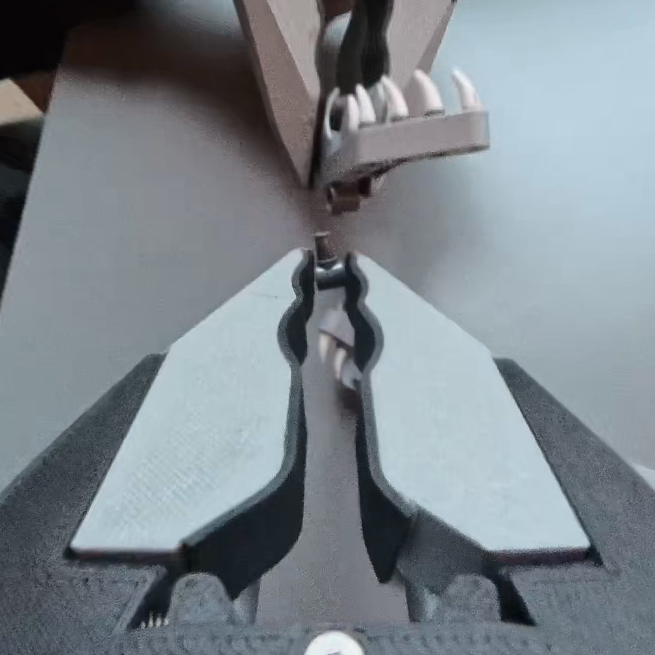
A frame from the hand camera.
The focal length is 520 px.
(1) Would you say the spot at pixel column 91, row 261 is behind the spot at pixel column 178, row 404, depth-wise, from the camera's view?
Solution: yes
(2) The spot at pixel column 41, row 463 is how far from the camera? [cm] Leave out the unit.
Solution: 7.6
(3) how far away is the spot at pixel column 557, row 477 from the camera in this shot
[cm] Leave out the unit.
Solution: 7.4
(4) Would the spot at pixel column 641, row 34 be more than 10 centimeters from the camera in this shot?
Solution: yes
